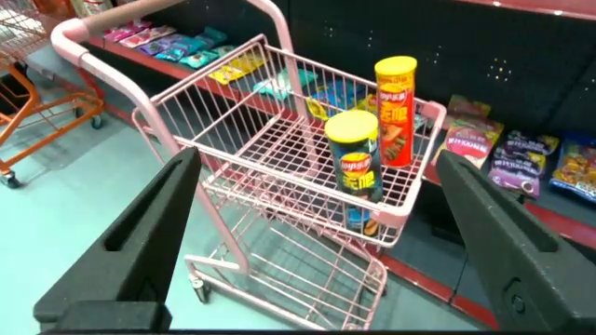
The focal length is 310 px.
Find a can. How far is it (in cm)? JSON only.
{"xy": [396, 68], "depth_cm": 50.5}
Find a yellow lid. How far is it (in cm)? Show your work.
Location: (352, 126)
Endpoints: (325, 126), (377, 126)
Span in pixels = 377 - 325 = 52 px
Real span ~ 6.6 cm
Depth = focal length * real span / span in pixels = 310 * 6.6 / 52 = 39.3 cm
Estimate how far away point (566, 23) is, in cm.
68.6
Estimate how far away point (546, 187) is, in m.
0.707
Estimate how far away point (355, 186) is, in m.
0.422
